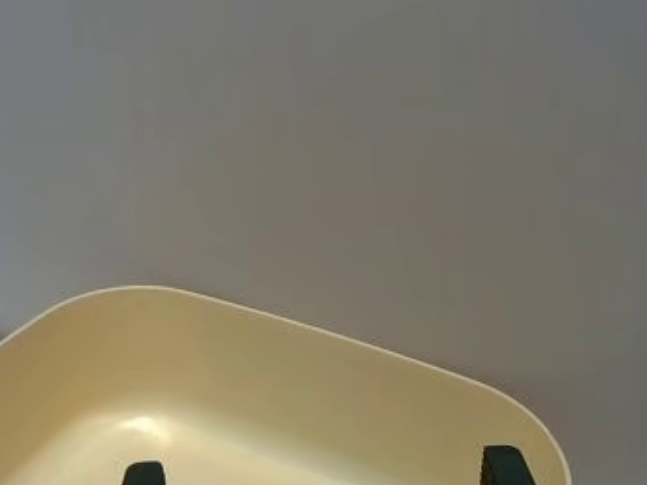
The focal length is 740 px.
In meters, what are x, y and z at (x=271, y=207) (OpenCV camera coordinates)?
(-0.021, -0.014, 0.307)

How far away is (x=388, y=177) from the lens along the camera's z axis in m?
0.277

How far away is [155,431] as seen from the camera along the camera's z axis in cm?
37.2

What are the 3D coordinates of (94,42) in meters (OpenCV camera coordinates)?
(-0.091, -0.079, 0.302)

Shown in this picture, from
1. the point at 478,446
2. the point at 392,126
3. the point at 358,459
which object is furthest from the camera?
the point at 358,459

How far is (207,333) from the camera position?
35.2cm

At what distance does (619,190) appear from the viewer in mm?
242

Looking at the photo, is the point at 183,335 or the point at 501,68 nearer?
the point at 501,68

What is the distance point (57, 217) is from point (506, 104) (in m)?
0.229

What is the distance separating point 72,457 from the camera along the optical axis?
1.159 ft

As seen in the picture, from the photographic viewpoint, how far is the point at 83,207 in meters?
0.356

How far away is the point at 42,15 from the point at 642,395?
0.279 meters

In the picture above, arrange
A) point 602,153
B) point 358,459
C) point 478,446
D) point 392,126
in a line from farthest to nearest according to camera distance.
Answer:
1. point 358,459
2. point 478,446
3. point 392,126
4. point 602,153

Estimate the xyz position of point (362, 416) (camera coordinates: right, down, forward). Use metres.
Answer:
(0.018, 0.079, 0.331)

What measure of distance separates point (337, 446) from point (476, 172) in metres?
0.154

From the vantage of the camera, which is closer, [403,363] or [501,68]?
[501,68]

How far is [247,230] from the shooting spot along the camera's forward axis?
319 millimetres

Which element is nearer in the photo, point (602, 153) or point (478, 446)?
point (602, 153)

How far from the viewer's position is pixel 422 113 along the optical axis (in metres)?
0.259

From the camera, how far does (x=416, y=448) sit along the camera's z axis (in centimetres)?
32.4

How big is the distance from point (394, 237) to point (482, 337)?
54 mm

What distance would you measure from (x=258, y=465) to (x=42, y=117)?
19.2 centimetres

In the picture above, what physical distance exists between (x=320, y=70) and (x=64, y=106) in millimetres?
127
